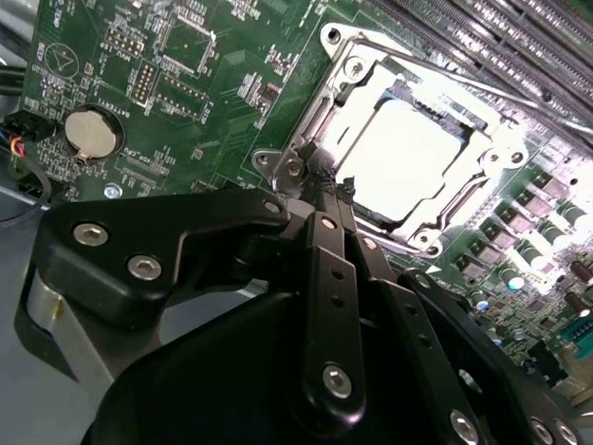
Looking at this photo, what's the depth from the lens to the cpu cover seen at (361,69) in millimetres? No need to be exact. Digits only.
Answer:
138
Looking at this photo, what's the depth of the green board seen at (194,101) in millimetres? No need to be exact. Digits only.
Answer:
149
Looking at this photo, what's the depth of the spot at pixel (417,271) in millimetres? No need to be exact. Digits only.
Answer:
123
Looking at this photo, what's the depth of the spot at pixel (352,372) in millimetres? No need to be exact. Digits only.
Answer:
66
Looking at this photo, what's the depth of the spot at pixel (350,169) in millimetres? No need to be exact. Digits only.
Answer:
156
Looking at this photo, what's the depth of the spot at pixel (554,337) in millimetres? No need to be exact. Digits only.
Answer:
217
